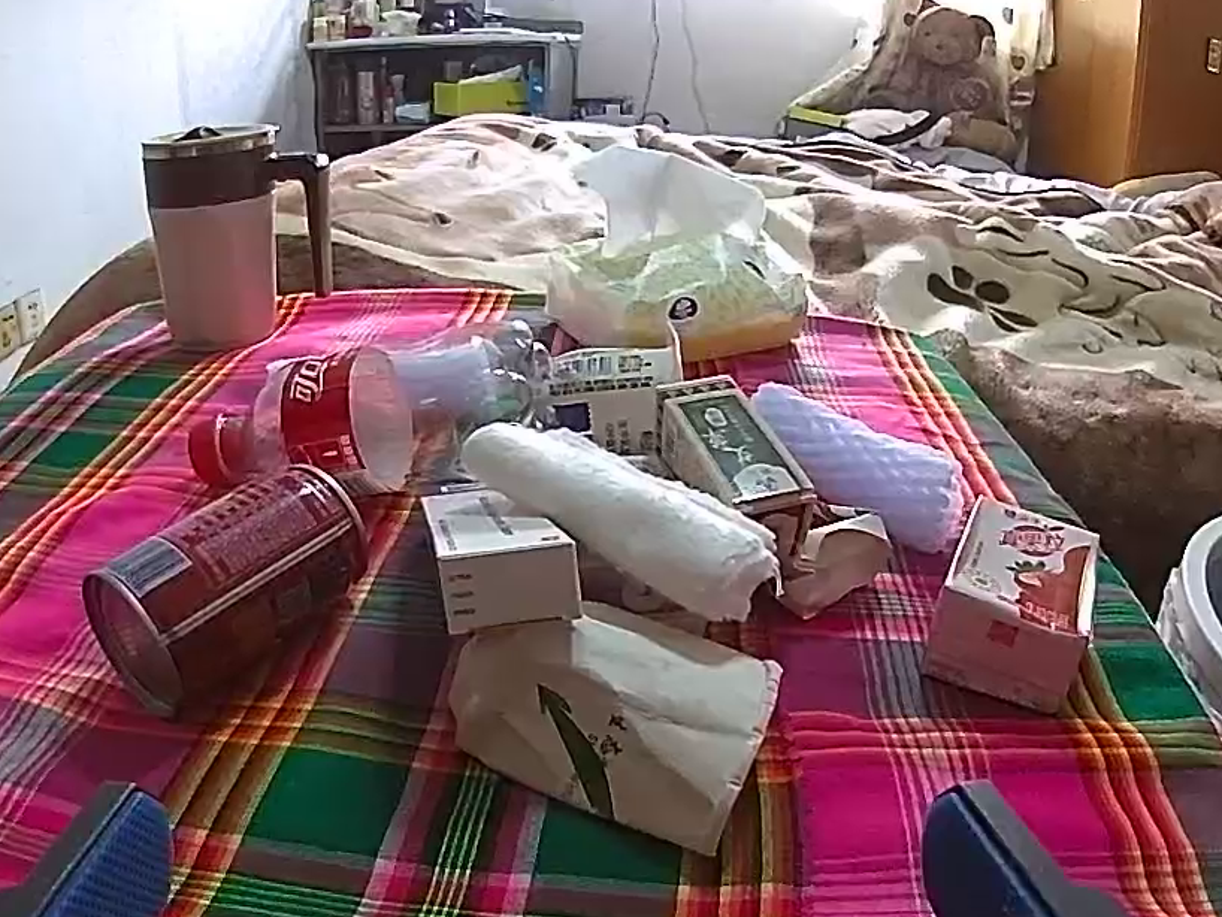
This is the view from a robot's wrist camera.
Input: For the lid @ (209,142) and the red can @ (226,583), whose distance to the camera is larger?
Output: the lid
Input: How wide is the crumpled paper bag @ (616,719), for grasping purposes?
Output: 5.5 cm
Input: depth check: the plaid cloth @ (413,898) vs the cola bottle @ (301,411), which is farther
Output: the cola bottle
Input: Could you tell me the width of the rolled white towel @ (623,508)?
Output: 3.0 cm
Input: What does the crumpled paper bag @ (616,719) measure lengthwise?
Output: 8.4 cm
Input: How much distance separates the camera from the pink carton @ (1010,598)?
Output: 26.6 cm
